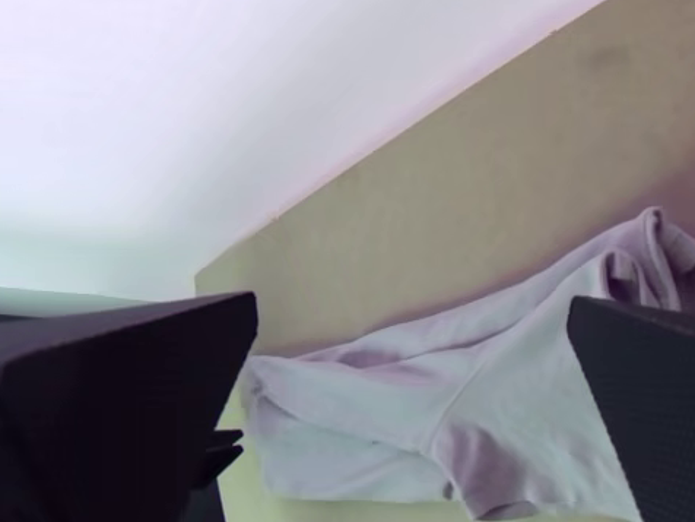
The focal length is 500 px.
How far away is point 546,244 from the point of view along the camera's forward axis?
32.6 centimetres

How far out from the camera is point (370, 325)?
499 millimetres

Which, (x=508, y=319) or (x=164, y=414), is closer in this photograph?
(x=164, y=414)

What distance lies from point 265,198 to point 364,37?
1.115ft

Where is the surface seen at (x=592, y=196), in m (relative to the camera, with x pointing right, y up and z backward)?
(0.157, 0.038, -0.294)

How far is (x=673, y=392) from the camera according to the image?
64mm

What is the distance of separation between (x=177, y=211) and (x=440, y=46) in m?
0.455

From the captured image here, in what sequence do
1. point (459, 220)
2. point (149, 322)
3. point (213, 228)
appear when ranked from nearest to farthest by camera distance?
point (149, 322)
point (459, 220)
point (213, 228)

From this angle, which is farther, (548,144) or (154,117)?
(154,117)

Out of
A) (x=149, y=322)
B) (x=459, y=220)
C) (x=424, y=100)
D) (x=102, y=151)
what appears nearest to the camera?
(x=149, y=322)

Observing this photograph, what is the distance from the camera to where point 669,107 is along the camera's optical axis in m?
0.244

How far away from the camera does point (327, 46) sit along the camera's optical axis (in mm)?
373

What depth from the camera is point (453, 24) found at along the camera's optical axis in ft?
1.156

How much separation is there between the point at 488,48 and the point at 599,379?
0.351 metres

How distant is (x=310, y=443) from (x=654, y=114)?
0.526m

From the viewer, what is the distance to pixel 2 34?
297 millimetres

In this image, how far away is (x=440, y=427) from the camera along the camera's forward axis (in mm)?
411

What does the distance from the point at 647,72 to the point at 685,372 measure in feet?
0.887

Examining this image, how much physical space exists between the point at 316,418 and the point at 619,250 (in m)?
0.419

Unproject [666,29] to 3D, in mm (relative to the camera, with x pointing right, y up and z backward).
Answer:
(195, 137, -238)

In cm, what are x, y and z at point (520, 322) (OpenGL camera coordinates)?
(11.8, -4.5, -33.2)

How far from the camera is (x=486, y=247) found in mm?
373

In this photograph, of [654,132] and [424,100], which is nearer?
[654,132]
